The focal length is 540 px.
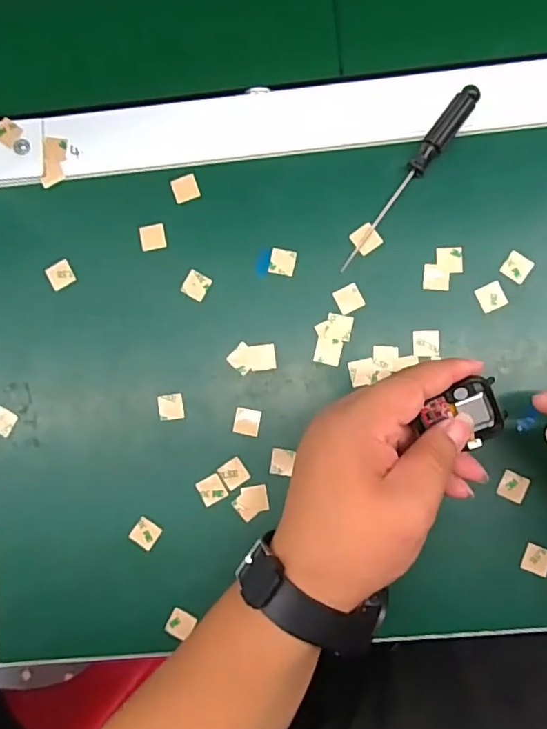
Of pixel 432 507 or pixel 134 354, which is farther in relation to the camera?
pixel 134 354

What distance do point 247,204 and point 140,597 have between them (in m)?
0.250

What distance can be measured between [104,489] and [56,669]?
3.365 feet

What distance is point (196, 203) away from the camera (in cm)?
34.7

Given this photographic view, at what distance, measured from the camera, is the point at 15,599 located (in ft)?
1.143

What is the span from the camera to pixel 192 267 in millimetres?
344

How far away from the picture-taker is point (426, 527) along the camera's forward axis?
0.247 m

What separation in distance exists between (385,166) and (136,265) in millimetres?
167

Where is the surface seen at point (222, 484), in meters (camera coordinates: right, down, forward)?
(-0.030, 0.073, 0.334)

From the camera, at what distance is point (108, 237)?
35.6 cm

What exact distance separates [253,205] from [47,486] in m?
0.215

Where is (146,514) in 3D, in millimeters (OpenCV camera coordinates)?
(-77, 92, 340)

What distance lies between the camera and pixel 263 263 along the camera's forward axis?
1.111 ft

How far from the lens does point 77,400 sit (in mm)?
351

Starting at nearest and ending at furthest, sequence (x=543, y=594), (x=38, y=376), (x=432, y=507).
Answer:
(x=432, y=507) → (x=543, y=594) → (x=38, y=376)

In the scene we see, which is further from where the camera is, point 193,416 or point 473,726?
point 193,416

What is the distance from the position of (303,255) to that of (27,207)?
0.182m

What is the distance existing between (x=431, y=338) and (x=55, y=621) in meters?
0.285

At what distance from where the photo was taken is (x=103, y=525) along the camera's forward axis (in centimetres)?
34.0

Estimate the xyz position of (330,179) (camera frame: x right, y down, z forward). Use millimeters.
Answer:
(36, -114, 332)

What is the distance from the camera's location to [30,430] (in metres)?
0.353

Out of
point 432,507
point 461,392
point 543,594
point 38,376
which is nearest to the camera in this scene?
point 432,507
